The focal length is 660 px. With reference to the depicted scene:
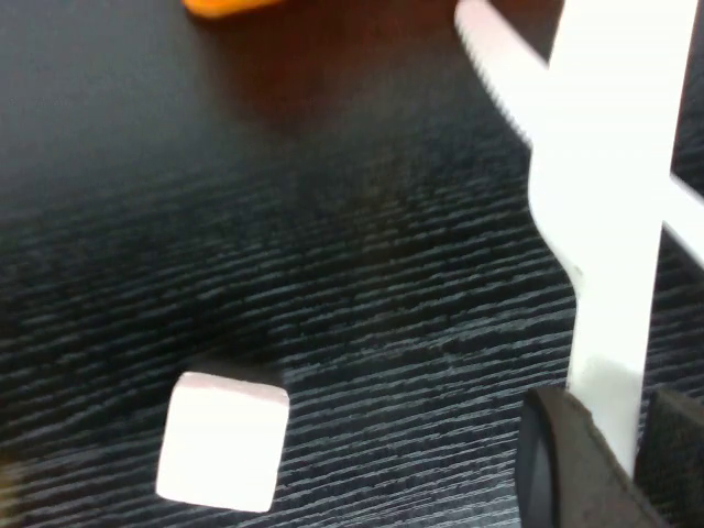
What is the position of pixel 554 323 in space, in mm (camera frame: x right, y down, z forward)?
(78, 19, 250)

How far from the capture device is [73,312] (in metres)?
0.230

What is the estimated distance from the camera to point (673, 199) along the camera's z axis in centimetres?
25.8

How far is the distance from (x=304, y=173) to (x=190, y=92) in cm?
4.8

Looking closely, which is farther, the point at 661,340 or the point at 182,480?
the point at 661,340

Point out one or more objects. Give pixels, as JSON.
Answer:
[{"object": "cream-white knife", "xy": [604, 220]}]

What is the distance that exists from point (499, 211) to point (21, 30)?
18.0 centimetres

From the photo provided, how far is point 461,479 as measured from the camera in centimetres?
24.5

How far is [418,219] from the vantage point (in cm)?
24.6

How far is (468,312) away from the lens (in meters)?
0.247

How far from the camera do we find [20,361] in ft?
0.746

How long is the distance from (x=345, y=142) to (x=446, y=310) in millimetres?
72

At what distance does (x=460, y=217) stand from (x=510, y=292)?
0.111ft

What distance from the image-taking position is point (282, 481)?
237 mm

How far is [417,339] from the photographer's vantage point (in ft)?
0.800

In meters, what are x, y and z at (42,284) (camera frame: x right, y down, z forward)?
(-0.104, 0.004, 0.229)
